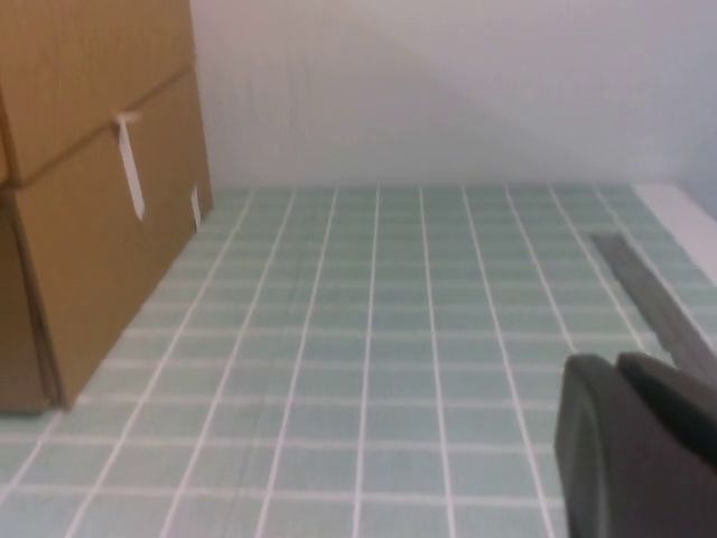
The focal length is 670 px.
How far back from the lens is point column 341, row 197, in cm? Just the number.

75.4

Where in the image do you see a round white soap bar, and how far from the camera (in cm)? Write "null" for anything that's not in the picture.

null

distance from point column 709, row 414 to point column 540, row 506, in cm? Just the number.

28.7

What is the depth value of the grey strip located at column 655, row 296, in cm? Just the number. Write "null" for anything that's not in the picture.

53.4

